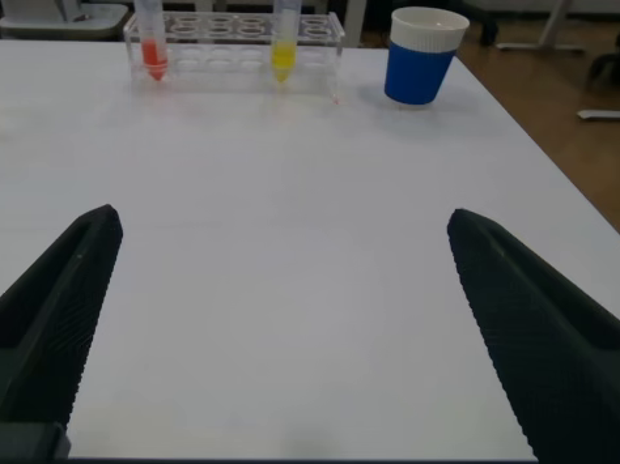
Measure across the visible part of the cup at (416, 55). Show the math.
Actual span ≈ 6.5 cm
Edge pixels: (389, 53), (451, 59)
Apparent span = √((451 − 389)² + (59 − 53)²) = 62 px
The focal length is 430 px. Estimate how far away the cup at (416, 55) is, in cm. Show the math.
Depth = focal length × actual span / apparent span = 430 × 6.5 / 62 = 45.1 cm
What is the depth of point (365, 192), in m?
0.375
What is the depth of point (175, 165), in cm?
40.0
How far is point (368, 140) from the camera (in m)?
0.439
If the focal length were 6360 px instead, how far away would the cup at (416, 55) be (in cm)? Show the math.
Depth = focal length × actual span / apparent span = 6360 × 6.5 / 62 = 666.8 cm
